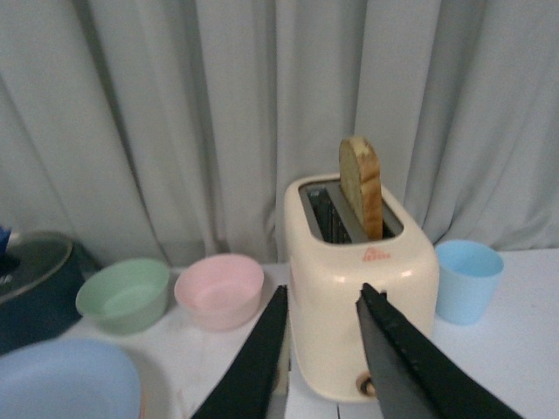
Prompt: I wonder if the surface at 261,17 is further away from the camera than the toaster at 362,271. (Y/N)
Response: Y

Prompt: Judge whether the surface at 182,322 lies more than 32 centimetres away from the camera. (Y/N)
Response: Y

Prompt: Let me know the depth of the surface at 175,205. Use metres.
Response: around 0.484 metres

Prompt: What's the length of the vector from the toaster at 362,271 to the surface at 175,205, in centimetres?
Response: around 30.1 centimetres

